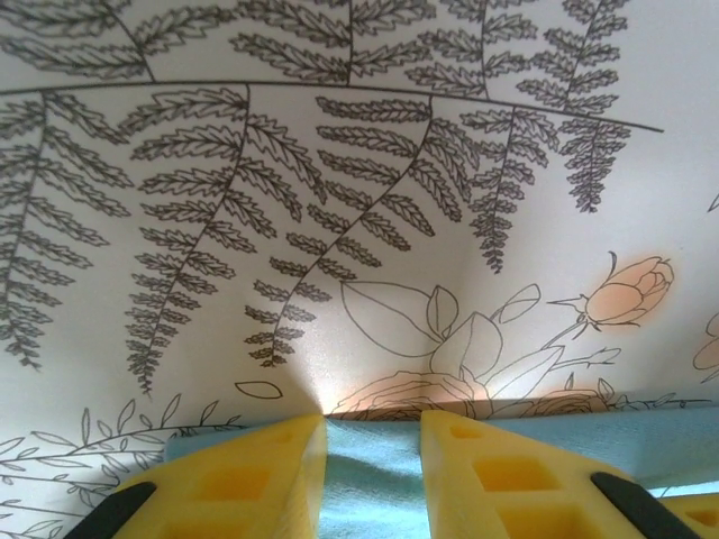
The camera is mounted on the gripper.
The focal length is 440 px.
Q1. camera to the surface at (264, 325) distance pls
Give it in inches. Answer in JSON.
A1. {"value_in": 3.0}

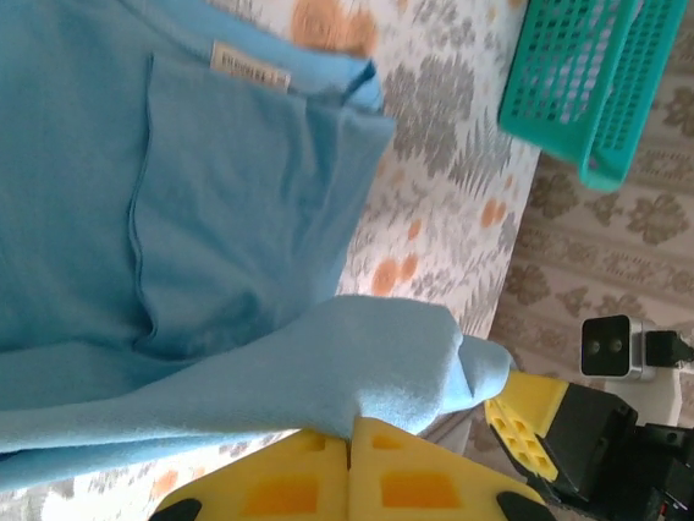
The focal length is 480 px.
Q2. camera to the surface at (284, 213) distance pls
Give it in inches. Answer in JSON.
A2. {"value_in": 11.8}

